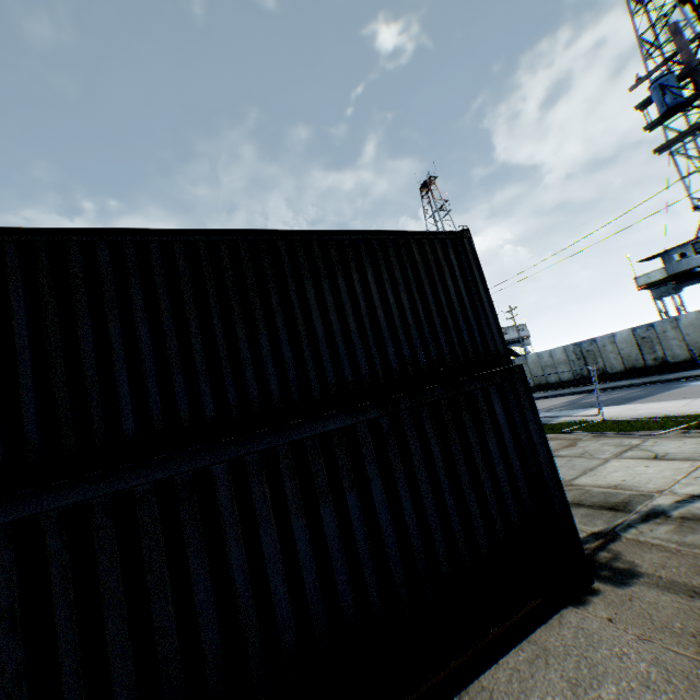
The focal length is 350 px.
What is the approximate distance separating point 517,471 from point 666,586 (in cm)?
208

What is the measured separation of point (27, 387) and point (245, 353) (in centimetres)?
237

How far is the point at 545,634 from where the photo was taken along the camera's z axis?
3977 mm

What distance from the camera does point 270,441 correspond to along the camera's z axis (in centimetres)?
339

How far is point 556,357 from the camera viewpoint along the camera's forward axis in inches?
1150

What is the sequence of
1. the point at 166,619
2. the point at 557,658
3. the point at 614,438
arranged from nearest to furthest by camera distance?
the point at 166,619 < the point at 557,658 < the point at 614,438

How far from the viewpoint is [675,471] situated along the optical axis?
7.43 metres

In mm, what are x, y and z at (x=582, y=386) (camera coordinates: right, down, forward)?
(17764, 2800, 26750)

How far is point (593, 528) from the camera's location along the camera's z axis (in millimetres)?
5984

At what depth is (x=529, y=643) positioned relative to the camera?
154 inches

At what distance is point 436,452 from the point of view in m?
4.17

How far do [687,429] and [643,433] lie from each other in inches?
40.8

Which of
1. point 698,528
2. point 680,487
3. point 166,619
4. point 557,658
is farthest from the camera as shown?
point 680,487

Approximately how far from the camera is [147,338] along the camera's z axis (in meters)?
4.46

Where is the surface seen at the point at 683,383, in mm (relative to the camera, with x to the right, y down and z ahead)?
(17827, 1786, 18734)

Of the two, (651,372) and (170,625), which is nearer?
(170,625)

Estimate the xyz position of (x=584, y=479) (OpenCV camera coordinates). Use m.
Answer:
(5.54, 3.06, 8.27)

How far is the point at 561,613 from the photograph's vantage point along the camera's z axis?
13.9 ft

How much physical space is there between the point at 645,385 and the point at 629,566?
21572 mm

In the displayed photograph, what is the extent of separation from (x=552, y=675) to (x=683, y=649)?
126cm

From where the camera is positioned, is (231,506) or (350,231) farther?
(350,231)

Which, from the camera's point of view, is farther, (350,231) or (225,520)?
(350,231)

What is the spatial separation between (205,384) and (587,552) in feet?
20.3
